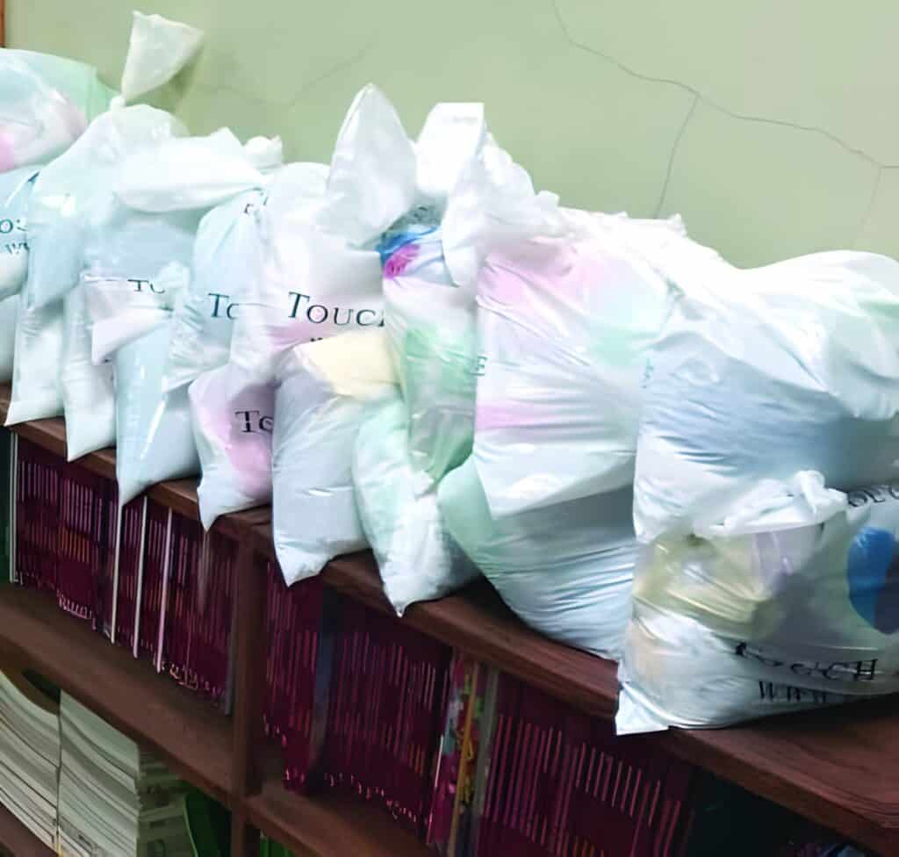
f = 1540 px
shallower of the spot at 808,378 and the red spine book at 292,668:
spot at 808,378
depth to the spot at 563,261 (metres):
1.41
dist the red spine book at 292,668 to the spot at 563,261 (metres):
0.58
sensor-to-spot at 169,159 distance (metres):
1.79
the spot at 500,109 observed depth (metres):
1.78
